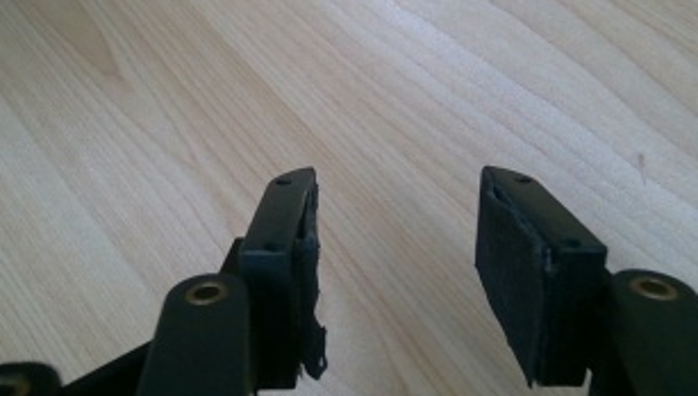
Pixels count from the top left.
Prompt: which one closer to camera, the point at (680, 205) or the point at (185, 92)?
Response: The point at (680, 205)

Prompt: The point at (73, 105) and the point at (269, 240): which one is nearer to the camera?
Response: The point at (269, 240)

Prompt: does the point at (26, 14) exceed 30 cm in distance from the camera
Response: No

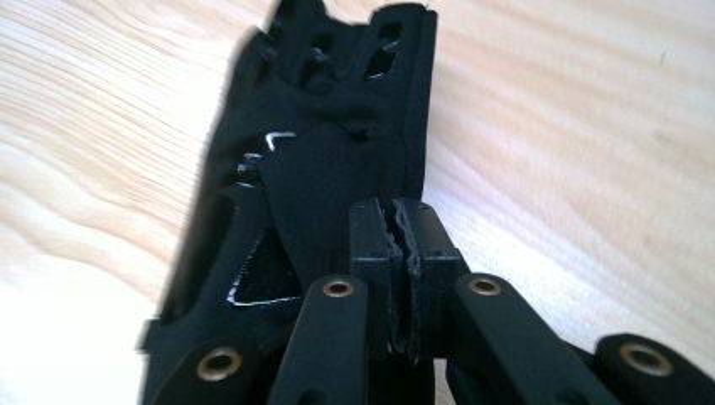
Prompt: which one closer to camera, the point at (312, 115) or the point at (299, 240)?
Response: The point at (299, 240)

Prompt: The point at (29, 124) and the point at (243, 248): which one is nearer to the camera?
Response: The point at (243, 248)

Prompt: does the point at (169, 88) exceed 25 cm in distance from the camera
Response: No

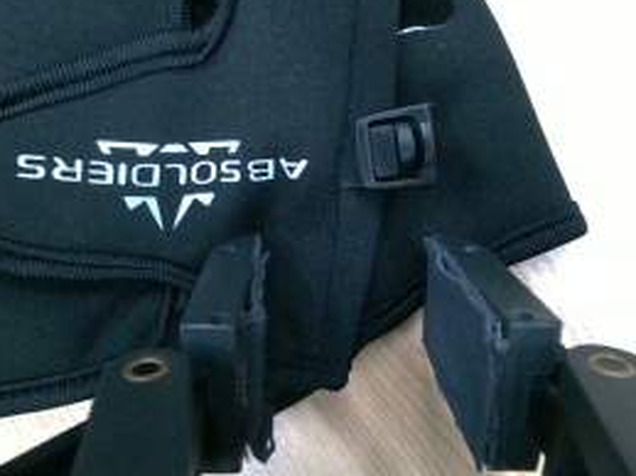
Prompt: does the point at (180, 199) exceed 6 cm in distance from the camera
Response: Yes

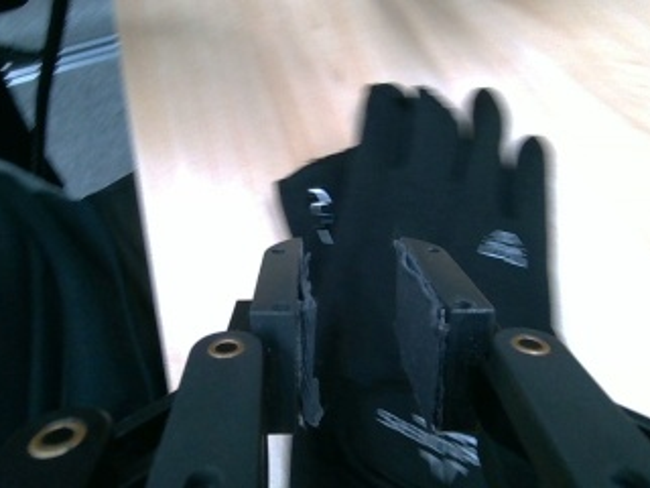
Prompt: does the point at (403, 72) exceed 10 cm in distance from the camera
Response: Yes

